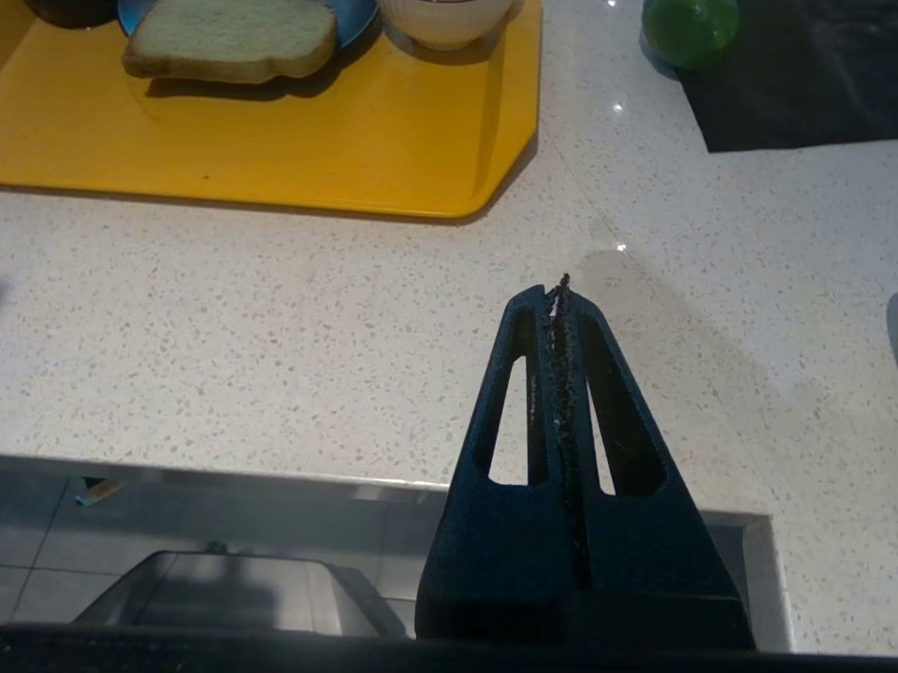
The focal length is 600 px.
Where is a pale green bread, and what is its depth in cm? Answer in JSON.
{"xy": [216, 40], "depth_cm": 42.7}
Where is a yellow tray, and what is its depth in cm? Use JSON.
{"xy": [399, 141], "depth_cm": 43.4}
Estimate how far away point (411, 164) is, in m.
0.424
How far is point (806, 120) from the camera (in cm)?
47.0
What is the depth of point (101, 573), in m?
1.064
